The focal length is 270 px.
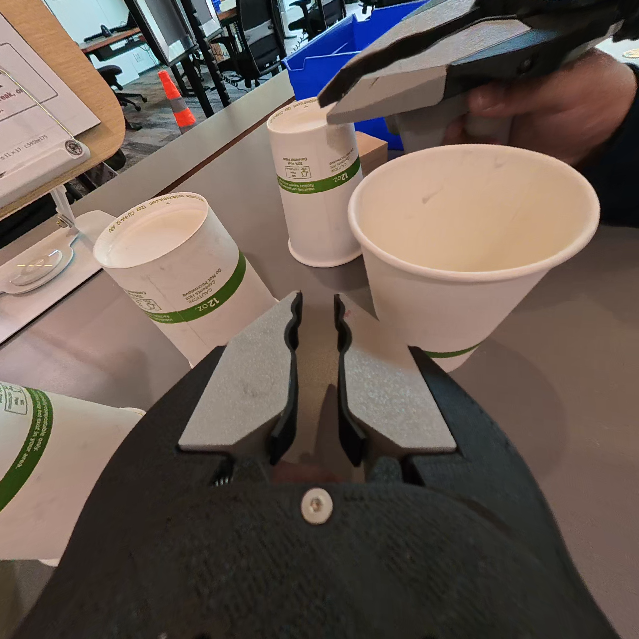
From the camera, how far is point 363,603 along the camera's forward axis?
1.54 inches

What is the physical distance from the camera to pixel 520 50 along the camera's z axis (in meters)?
0.124

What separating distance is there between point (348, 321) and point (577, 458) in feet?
0.478

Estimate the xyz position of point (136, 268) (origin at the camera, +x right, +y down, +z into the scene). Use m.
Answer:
(-0.085, -0.024, 0.124)

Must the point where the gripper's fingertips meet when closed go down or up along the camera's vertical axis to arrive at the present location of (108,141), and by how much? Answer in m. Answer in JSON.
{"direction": "up", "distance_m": 0.169}

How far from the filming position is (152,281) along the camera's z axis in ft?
0.429

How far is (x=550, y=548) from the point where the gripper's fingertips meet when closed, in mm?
126

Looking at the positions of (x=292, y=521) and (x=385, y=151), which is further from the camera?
(x=385, y=151)

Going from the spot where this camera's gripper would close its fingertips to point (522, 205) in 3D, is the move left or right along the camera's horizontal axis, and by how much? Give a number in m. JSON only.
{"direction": "right", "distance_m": 0.092}

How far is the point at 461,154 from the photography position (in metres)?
0.130

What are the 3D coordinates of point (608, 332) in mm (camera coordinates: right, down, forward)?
(186, 8, 173)

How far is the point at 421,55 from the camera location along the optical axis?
0.142 m

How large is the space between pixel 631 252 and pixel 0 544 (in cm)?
41.4

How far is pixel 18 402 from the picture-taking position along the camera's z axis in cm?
12.4

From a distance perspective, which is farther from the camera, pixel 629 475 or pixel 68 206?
pixel 68 206

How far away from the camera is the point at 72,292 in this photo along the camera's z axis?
12.24 inches

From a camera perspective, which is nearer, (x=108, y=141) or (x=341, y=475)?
(x=341, y=475)

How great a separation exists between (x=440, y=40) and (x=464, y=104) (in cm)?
3.4

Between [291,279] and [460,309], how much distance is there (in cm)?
17.4

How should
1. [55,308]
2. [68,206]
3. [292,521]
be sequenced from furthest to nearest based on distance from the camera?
[68,206], [55,308], [292,521]

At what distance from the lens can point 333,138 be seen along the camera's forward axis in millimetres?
179

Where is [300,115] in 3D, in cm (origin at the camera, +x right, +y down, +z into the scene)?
(-1.3, -14.4, 18.9)

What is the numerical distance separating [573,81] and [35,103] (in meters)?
0.403

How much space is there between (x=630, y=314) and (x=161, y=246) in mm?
288

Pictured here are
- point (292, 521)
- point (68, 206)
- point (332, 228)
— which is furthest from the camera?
point (68, 206)

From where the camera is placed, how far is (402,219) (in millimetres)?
147

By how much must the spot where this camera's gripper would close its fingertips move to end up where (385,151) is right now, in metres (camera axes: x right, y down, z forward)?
(0.068, -0.157, 0.122)
